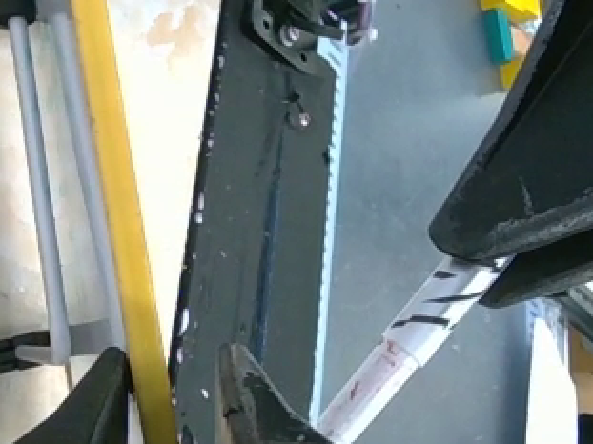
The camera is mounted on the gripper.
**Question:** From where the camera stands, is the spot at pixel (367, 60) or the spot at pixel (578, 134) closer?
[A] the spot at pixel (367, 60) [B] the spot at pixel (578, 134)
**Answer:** B

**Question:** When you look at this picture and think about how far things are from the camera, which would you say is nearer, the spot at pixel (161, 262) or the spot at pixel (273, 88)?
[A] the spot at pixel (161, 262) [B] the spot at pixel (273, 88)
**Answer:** A

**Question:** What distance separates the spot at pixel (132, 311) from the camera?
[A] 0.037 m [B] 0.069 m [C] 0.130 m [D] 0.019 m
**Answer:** C

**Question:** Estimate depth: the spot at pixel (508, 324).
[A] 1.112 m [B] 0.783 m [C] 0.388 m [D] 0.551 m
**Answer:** B

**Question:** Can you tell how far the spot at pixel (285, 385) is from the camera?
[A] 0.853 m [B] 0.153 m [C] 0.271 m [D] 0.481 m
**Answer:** D

